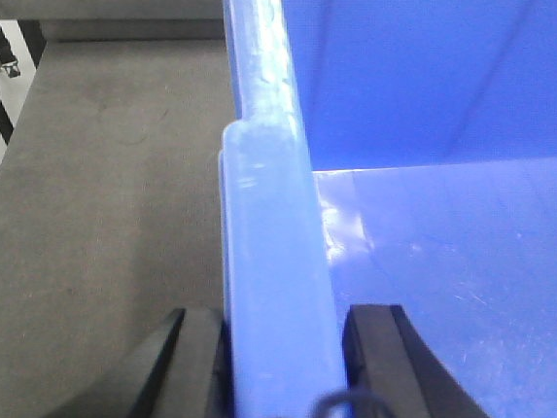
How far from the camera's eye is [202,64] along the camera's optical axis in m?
0.835

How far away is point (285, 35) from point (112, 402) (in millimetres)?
113

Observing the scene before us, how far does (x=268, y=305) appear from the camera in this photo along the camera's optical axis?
0.311 ft

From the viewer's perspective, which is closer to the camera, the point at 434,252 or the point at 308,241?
the point at 308,241

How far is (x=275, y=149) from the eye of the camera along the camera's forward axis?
0.114m

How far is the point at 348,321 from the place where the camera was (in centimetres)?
10.0

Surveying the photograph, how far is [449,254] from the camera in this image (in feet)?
0.994

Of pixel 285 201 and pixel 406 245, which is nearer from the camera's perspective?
pixel 285 201

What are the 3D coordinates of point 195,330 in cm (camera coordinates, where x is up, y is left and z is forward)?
(-2.4, 1.6, 9.7)

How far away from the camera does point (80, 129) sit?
729 mm

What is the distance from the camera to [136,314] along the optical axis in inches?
20.69

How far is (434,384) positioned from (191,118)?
28.18 inches

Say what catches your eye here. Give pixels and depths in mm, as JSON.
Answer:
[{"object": "blue bin", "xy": [445, 81], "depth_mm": 276}]

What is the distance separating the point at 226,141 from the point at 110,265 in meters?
0.495

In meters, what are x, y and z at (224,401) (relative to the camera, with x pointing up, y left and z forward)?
(-0.035, 0.010, 0.090)

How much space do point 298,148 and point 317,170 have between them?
236mm

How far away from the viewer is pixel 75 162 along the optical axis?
68.3 centimetres
